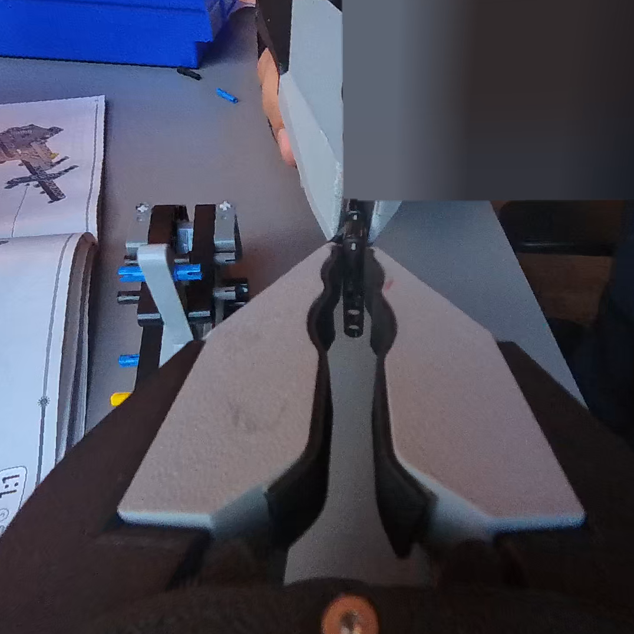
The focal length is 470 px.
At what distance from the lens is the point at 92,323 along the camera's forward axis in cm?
23.6

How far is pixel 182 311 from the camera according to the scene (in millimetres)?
163

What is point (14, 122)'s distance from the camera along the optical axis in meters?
0.363

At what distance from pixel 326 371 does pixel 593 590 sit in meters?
0.053

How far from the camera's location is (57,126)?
0.360 m

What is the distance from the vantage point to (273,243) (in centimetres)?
28.0

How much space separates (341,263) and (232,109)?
311 mm

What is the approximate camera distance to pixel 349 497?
0.181 metres

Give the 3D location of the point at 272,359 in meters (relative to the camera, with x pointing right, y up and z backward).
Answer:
(-0.008, -0.008, -0.092)

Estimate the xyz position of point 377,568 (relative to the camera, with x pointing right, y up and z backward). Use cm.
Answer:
(2.1, -8.5, -16.5)

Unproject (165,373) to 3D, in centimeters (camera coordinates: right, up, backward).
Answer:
(-2.7, -1.0, -9.0)

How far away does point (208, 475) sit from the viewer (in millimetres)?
72

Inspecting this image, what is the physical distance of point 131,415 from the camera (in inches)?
3.25

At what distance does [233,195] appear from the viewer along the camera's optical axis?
312 millimetres
